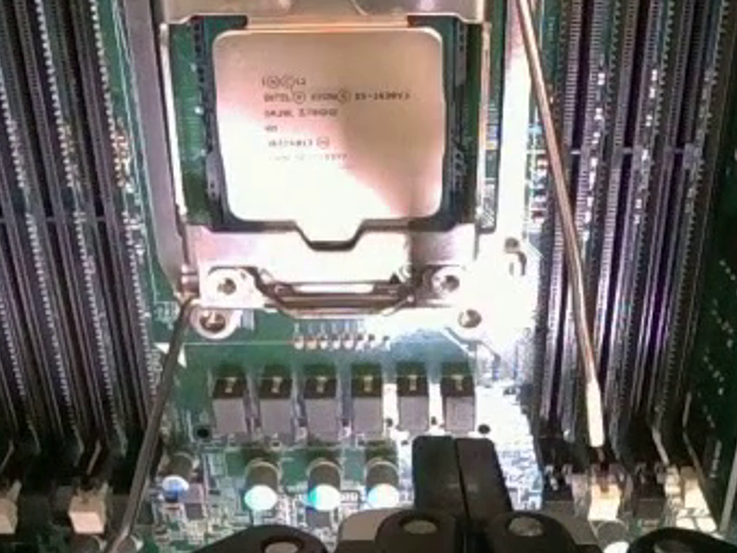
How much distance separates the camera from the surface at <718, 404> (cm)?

17.6 cm

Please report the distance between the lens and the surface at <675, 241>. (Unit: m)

0.177 m

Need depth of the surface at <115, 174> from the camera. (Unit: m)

0.174 m

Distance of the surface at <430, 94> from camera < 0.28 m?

yes

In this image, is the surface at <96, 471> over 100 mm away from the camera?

yes

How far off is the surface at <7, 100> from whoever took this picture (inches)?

6.5 in

